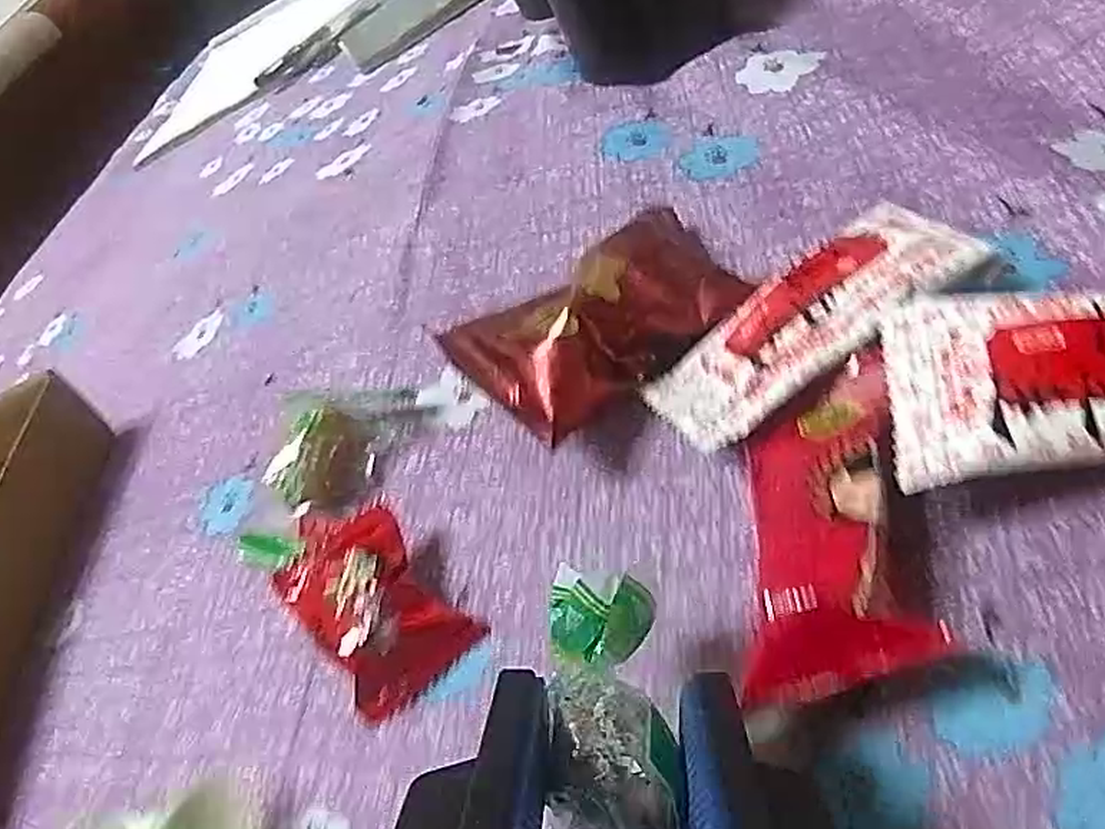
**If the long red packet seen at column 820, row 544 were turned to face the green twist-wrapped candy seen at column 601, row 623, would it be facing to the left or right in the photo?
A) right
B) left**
B

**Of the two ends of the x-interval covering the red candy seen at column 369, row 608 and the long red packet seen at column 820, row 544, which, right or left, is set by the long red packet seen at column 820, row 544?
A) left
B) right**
B

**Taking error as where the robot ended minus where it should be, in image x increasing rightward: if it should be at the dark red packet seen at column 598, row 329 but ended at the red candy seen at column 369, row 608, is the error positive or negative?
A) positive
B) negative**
B

